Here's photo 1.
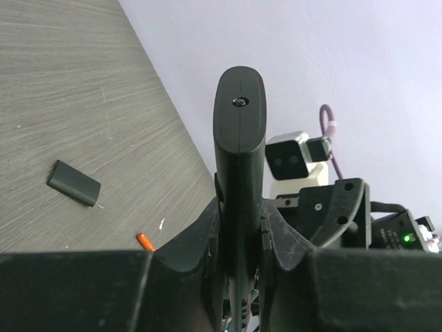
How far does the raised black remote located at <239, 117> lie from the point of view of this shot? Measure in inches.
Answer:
3.1
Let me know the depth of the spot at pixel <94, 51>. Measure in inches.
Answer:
21.5
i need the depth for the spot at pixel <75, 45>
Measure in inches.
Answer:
19.8
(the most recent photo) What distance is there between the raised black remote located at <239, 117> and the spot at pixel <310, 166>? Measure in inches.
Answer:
8.5
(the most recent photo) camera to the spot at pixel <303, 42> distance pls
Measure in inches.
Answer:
26.1
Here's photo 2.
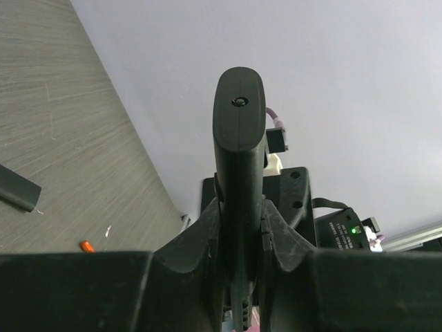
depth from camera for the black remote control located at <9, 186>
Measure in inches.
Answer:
14.2
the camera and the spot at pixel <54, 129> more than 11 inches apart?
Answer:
Yep
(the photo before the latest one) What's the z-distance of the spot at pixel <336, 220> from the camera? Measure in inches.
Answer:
8.1
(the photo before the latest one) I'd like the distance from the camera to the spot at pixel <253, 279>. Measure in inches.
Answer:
4.5
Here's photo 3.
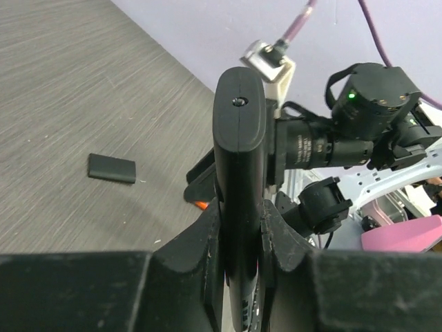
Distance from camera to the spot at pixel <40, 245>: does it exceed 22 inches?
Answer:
Nope
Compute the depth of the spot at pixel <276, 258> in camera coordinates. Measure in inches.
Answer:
2.8
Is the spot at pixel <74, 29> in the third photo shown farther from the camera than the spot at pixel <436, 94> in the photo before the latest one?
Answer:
Nope
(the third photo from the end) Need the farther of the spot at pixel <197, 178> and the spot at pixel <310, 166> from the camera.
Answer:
spot at pixel <197, 178>
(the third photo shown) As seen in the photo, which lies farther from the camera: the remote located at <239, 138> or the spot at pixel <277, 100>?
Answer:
spot at pixel <277, 100>
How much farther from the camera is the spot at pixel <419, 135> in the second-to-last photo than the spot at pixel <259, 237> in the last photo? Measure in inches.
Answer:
24.8
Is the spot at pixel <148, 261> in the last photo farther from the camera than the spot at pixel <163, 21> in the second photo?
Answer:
Nope
